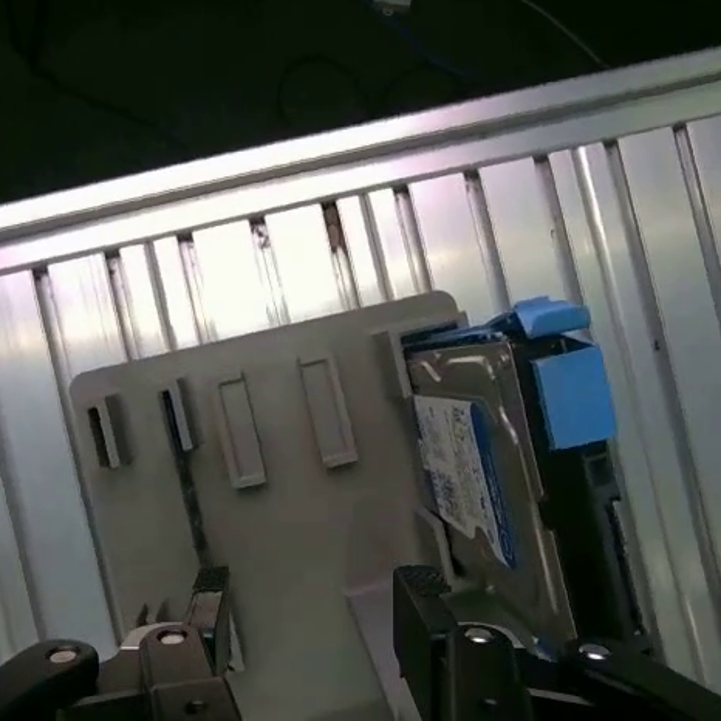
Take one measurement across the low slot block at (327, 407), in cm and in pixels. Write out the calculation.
Actual size ≈ 5.5 cm
Opposite edges: (316, 360), (341, 467)
Apparent size = √((341 - 316)² + (467 - 360)²) = 110 px
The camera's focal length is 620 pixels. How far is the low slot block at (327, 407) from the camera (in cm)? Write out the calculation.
Distance from the camera = focal length × actual size / apparent size = 620 × 5.5 / 110 = 31.0 cm
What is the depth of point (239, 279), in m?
0.330
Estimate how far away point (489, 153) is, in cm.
33.3
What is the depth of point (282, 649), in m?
0.317
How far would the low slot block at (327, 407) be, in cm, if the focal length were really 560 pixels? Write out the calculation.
Distance from the camera = focal length × actual size / apparent size = 560 × 5.5 / 110 = 28.0 cm
